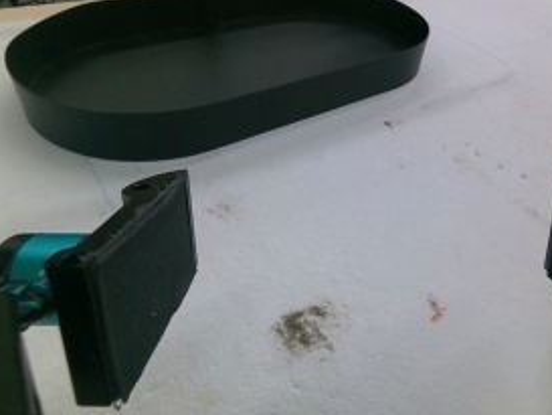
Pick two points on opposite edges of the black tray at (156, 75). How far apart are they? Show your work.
True size ≈ 25.2 cm
Edge pixels: (20, 92), (424, 48)
Size in pixels = sqrt((424 - 20)^2 + (92 - 48)^2) = 406 px
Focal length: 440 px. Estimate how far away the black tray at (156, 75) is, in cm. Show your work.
Depth = focal length * true size / size in pixels = 440 * 25.2 / 406 = 27.3 cm
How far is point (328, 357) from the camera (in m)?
0.16
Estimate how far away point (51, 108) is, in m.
0.22
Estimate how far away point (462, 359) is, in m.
0.17
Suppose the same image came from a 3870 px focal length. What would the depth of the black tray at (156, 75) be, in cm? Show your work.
Depth = focal length * true size / size in pixels = 3870 * 25.2 / 406 = 240.2 cm
